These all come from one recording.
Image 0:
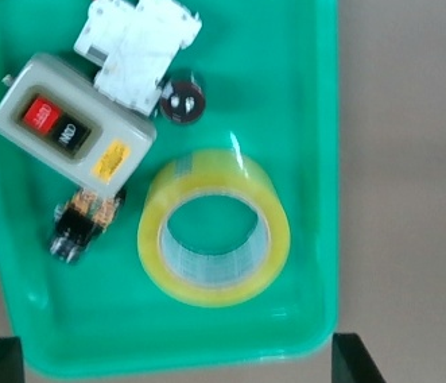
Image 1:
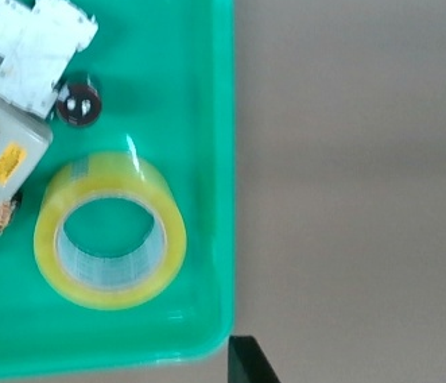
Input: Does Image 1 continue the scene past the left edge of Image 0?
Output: No
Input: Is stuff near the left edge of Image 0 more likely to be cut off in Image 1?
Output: Yes
